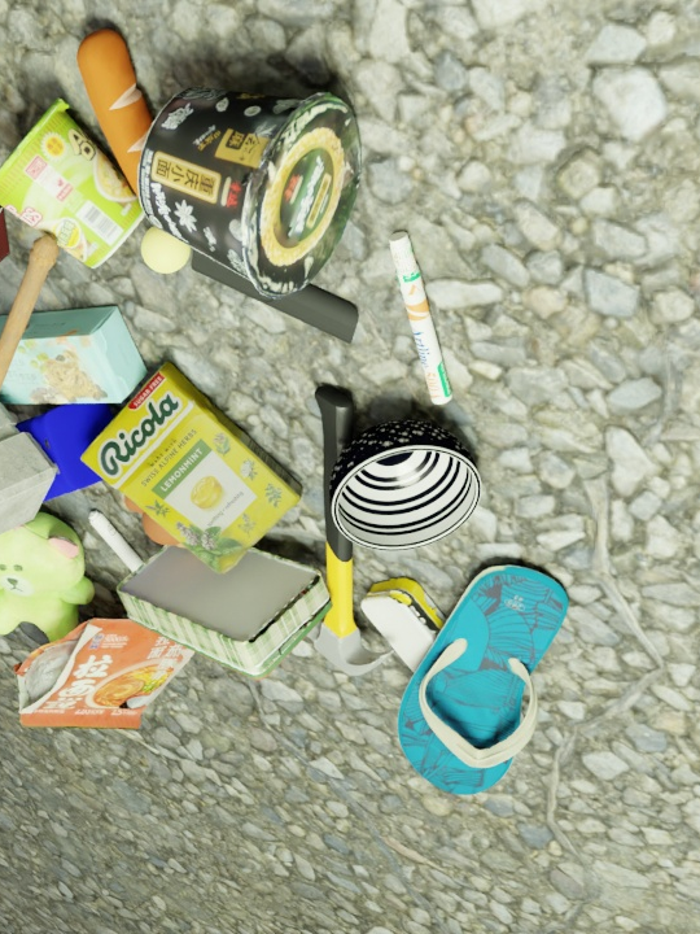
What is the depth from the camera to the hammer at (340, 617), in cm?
108.3
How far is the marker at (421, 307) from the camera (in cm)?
89.6
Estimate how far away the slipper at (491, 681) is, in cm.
108.5
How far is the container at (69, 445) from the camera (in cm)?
117.4
